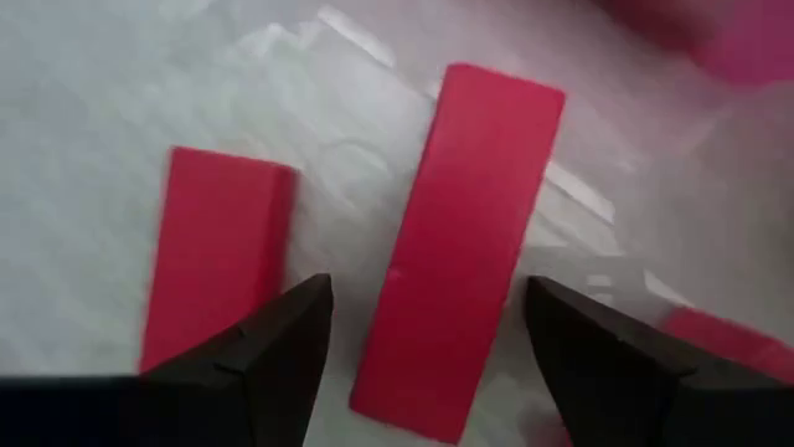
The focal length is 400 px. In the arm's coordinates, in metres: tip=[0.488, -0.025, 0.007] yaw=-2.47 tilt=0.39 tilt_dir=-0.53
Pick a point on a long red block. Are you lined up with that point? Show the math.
Long red block: at (462, 242)
Going straight down, the gripper lands at: (434, 292)
Error right in the image ≈ 0.007 m
Error up in the image ≈ 0.014 m
Image right, in the arm's axes = (cos(yaw), sin(yaw)) = (cos(-2.47), sin(-2.47)) = (-0.783, -0.622)
Image up, in the arm's axes = (-sin(yaw), cos(yaw)) = (0.622, -0.783)
Move = error right × image right + error up × image up = 0.007 × (-0.783, -0.622) + 0.014 × (0.622, -0.783) = (0.003, -0.015) m
Goal = tip + move = (0.488, -0.025) + (0.003, -0.015) = (0.491, -0.040) m
Distance to move = √(0.003² + (-0.015)²) = 0.015 m
Lined up (within 0.02 m)? 0.015 < 0.02, so yes
